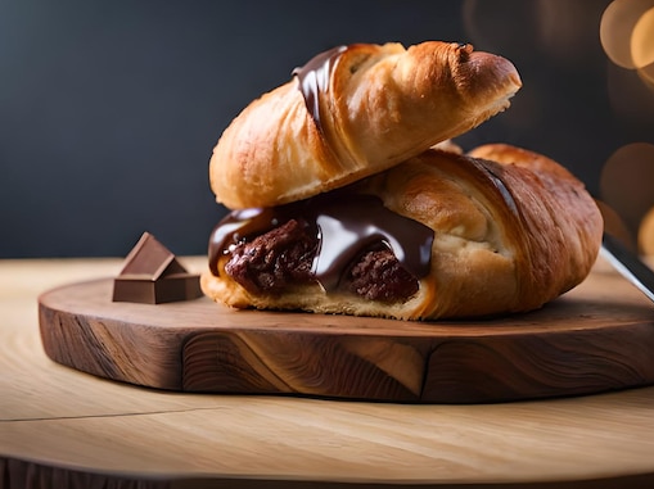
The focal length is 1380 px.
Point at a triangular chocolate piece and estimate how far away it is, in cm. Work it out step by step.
Pixel: (154, 276)
Edges: (121, 270), (199, 285)
Span in the image = √((199 - 121)² + (285 - 270)²) = 79 px
Real span ≈ 2.8 cm
Depth = focal length × real span / span in the image = 1380 × 2.8 / 79 = 48.9 cm
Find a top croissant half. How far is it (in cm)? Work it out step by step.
Pixel: (356, 118)
Edges: (210, 172), (508, 62)
Span in the image = √((508 - 210)² + (172 - 62)²) = 318 px
Real span ≈ 10.2 cm
Depth = focal length × real span / span in the image = 1380 × 10.2 / 318 = 44.3 cm
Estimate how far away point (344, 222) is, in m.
0.449
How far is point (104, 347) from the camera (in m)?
0.428
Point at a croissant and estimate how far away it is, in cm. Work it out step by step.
Pixel: (414, 241)
Edges: (202, 276), (599, 218)
Span in the image = √((599 - 202)² + (276 - 218)²) = 401 px
Real span ≈ 13.0 cm
Depth = focal length × real span / span in the image = 1380 × 13.0 / 401 = 44.7 cm
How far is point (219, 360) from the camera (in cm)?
40.6
